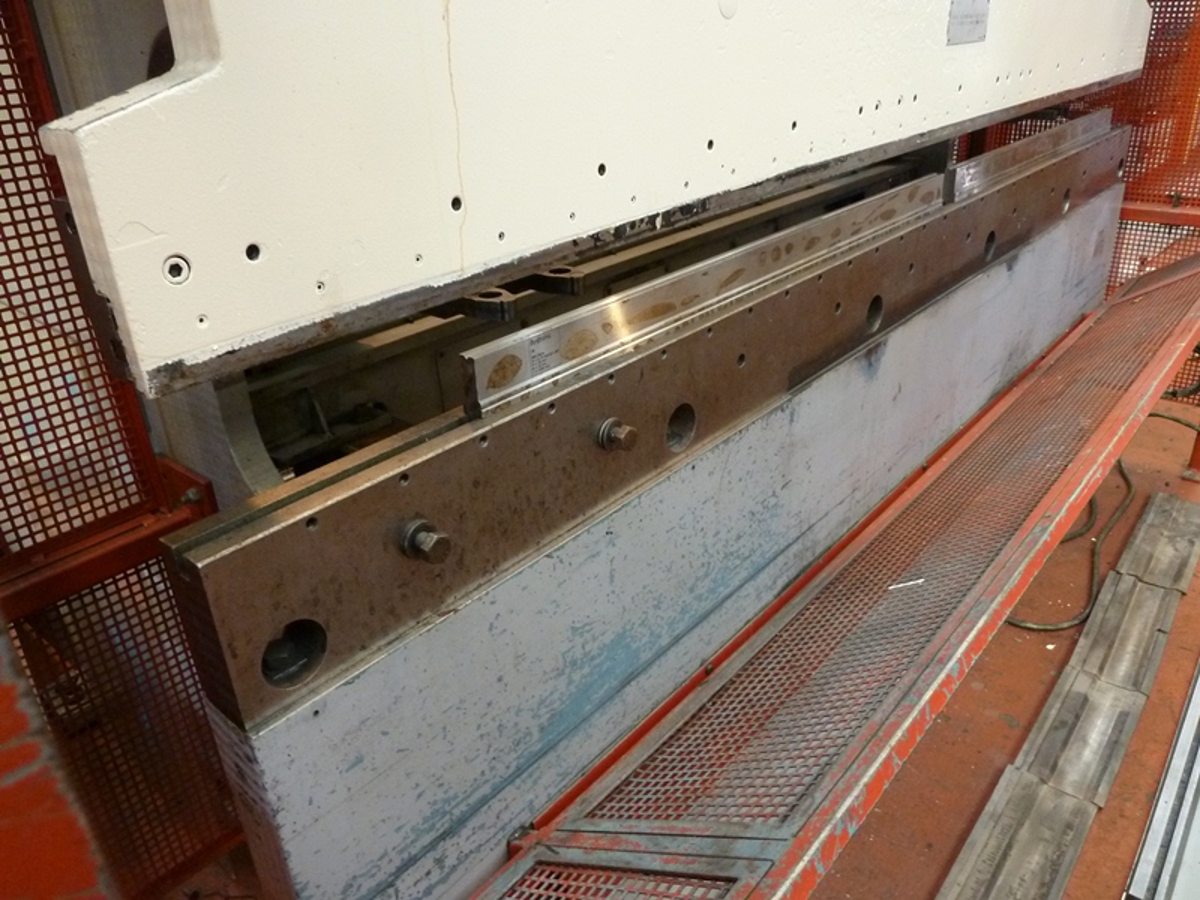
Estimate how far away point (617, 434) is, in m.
1.057
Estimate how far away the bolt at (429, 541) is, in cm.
87.4
